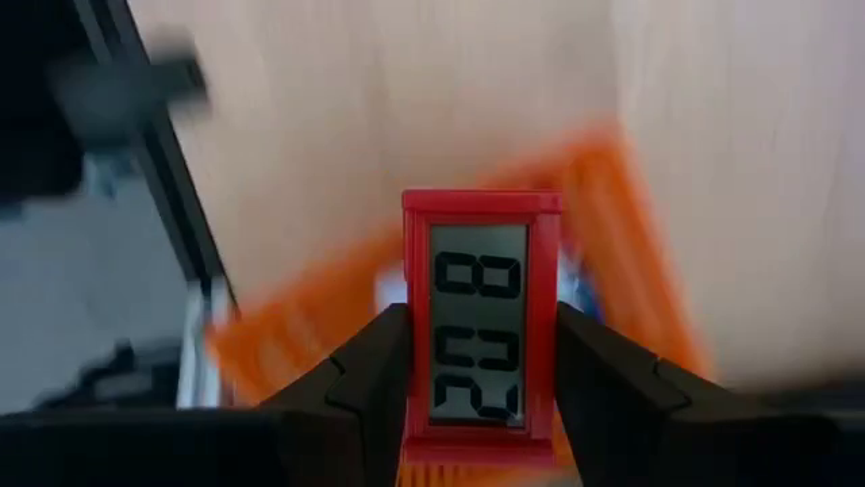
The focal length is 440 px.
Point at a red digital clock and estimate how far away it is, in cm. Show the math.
Pixel: (481, 234)
Edges: (479, 461), (482, 191)
Span in the image = sqrt((482 - 479)**2 + (461 - 191)**2) = 270 px
True span ~ 5.8 cm
Depth = focal length * true span / span in the image = 440 * 5.8 / 270 = 9.5 cm
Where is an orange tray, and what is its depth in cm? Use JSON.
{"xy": [575, 168], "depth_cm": 19.3}
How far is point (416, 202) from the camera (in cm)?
9.2
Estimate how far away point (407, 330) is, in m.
0.091
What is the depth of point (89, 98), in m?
0.176
